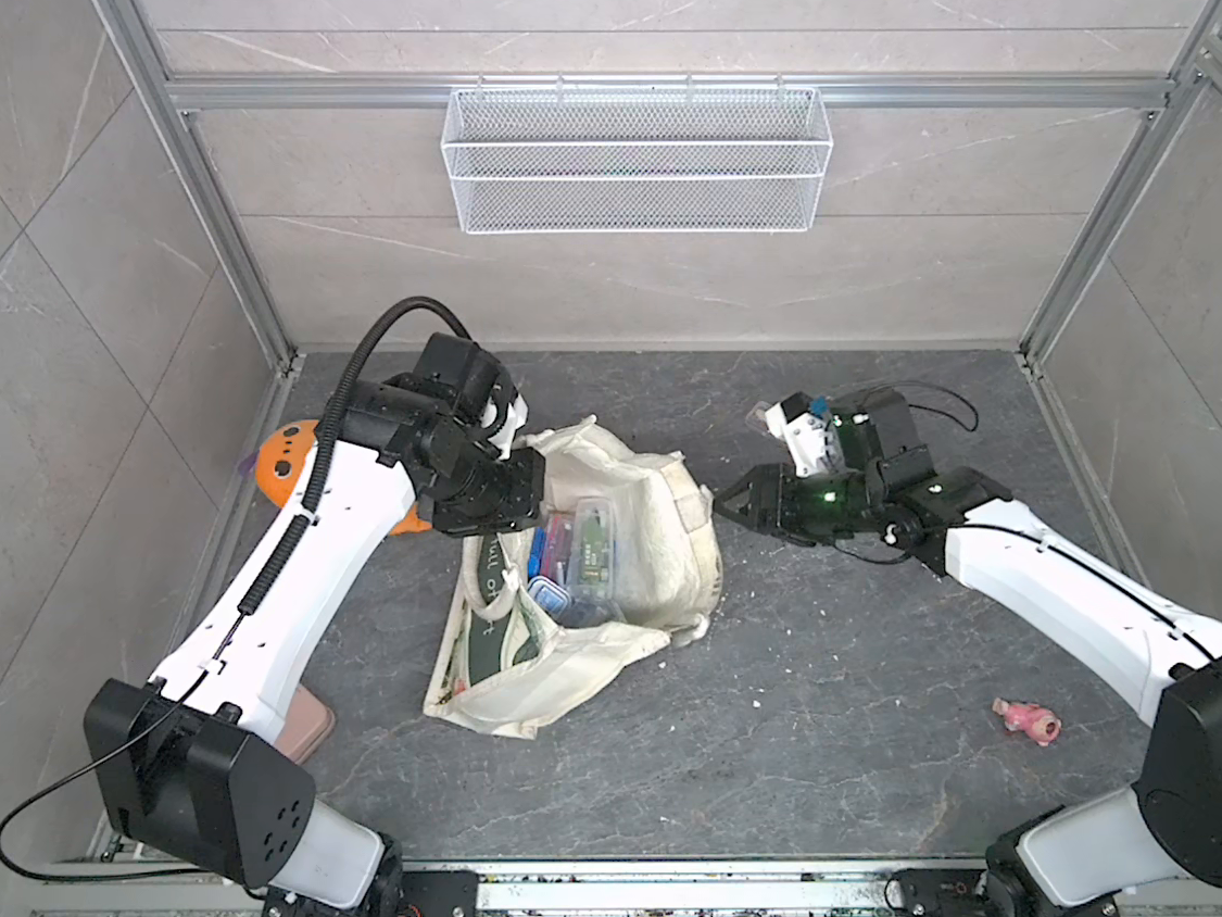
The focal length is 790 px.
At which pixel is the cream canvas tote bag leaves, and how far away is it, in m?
(508, 666), 0.722 m
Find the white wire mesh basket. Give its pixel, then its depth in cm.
(687, 171), 95.5 cm
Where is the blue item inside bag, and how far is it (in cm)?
(553, 563), 92.4 cm
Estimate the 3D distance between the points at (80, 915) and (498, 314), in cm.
84.5
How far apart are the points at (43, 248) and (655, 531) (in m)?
0.67
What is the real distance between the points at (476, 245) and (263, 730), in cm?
81.6
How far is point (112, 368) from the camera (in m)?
0.87
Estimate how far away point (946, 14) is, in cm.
88.7
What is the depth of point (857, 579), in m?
0.99
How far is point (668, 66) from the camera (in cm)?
92.0
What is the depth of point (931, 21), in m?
0.89
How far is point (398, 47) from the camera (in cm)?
90.6
